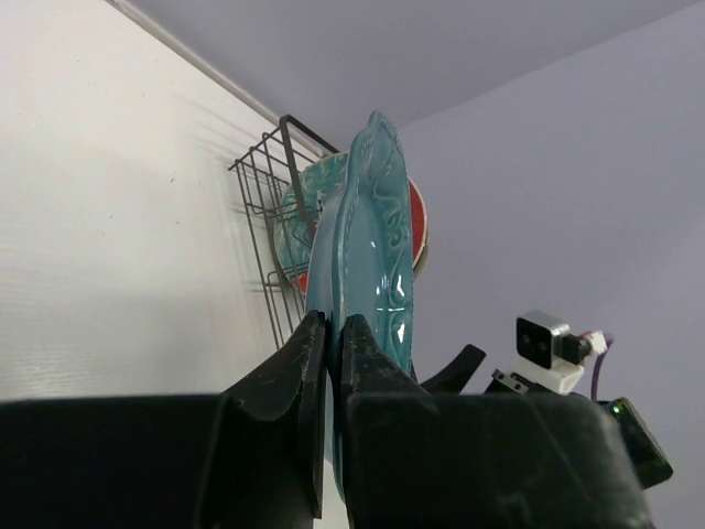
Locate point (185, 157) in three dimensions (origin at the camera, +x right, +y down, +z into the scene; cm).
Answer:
(-19.6, -13.2, 49.5)

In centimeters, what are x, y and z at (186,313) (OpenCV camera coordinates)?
(-16.6, 4.2, 42.3)

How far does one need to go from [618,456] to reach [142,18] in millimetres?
639

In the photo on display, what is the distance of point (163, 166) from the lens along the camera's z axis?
1.496ft

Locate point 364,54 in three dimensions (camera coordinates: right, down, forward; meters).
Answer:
(0.013, -0.348, 0.688)

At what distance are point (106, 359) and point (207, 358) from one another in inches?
4.44

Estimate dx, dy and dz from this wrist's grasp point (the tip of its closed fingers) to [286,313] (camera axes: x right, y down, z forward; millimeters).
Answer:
(-89, 42, 446)

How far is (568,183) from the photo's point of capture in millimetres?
794

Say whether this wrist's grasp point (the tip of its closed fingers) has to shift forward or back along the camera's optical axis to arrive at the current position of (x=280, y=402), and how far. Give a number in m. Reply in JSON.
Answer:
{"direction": "back", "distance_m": 0.077}

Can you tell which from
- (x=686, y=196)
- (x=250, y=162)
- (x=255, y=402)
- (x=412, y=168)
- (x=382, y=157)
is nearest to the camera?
(x=255, y=402)

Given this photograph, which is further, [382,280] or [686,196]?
[686,196]

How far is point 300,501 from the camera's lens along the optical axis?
78 mm

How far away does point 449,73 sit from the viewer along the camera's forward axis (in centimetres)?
78.3

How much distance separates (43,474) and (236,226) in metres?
0.537

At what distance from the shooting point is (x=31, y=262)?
300 mm

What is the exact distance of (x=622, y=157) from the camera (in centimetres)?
76.3

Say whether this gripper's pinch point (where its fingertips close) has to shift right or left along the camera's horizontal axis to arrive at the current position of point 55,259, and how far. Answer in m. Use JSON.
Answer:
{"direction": "left", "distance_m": 0.217}

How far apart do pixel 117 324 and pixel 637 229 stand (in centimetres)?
79.8

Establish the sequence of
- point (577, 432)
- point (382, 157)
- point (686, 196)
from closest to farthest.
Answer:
point (577, 432) → point (382, 157) → point (686, 196)

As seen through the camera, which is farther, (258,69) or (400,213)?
(258,69)

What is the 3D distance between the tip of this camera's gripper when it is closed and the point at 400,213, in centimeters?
7.7

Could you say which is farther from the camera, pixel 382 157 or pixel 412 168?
pixel 412 168

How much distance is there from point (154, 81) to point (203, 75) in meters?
0.114

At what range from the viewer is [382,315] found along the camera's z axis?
203 mm

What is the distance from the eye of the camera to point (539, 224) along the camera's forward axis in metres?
0.806

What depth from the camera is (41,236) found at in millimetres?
312

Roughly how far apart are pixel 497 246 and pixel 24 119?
73.2 centimetres
